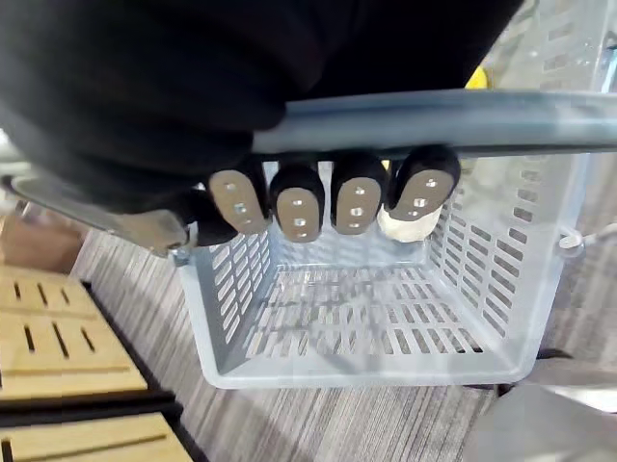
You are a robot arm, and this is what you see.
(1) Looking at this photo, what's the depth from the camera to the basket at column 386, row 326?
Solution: 27.8 cm
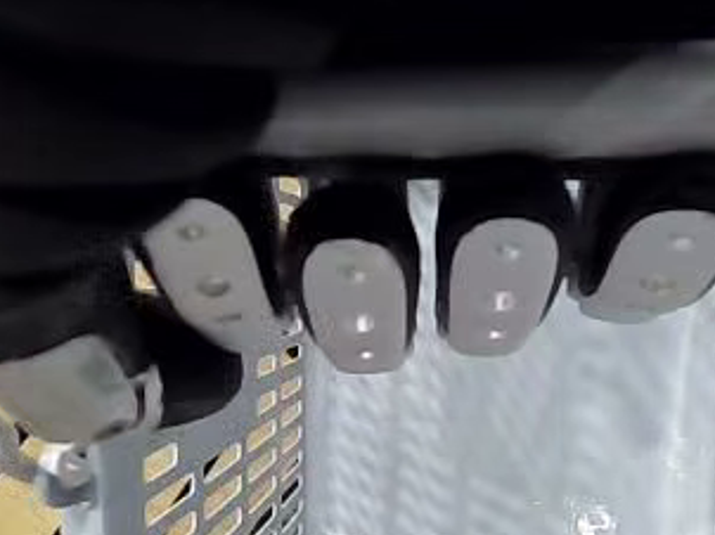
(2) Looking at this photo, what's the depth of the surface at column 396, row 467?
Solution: 36.6 cm
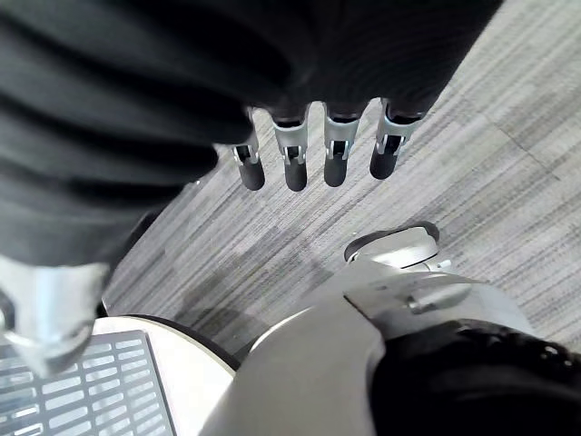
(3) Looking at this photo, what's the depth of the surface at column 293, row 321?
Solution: 12.6 cm
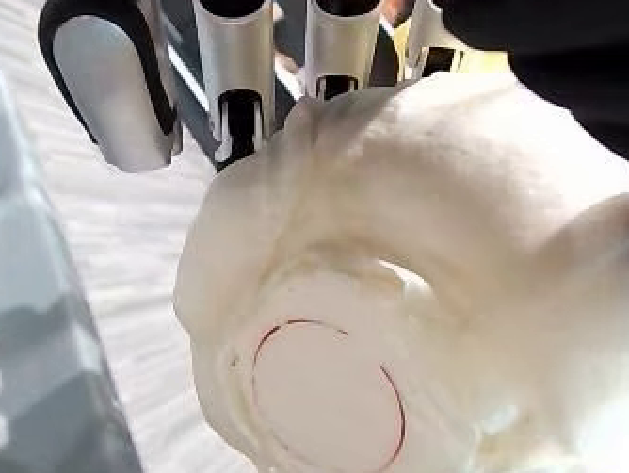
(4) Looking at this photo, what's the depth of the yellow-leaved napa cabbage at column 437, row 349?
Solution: 8.8 cm
